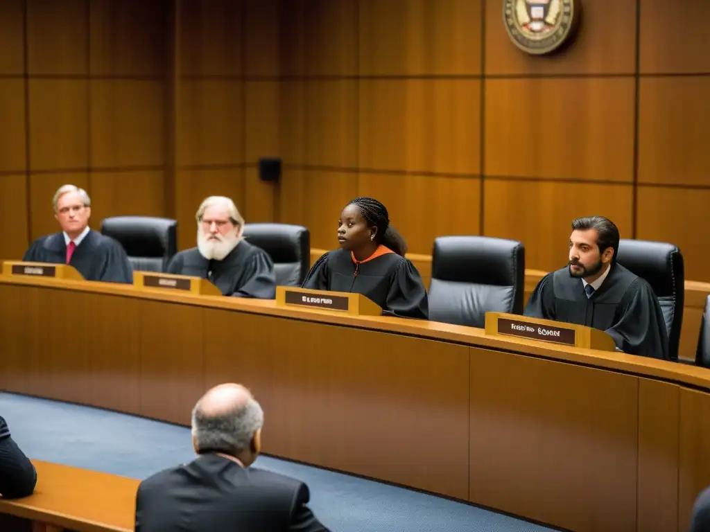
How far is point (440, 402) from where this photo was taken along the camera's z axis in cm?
473

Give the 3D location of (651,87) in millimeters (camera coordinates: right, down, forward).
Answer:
(1830, -1102, 7059)

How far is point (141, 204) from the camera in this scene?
28.8ft

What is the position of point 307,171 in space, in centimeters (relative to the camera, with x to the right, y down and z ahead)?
(-37, -74, 898)

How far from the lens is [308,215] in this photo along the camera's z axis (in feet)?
29.5

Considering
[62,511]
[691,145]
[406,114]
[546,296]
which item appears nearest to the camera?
[62,511]

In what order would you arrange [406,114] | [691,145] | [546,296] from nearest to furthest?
[546,296]
[691,145]
[406,114]

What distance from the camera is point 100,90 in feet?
27.9

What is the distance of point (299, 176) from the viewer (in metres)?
9.02

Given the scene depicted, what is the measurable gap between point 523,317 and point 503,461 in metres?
0.58

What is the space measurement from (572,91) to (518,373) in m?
3.43

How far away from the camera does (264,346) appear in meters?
5.32

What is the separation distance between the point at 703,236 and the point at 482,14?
214cm

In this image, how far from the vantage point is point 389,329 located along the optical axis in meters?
4.86

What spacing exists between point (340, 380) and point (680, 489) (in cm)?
166

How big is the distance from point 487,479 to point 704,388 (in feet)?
3.56

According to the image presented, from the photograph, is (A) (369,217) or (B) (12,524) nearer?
(B) (12,524)

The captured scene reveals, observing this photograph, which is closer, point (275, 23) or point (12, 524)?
point (12, 524)

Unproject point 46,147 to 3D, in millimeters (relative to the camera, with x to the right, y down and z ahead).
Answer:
(-2224, -858, 8250)

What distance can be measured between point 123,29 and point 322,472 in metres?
4.66

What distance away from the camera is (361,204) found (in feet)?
17.7

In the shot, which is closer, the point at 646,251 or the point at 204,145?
the point at 646,251

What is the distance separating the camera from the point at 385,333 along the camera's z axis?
488 centimetres
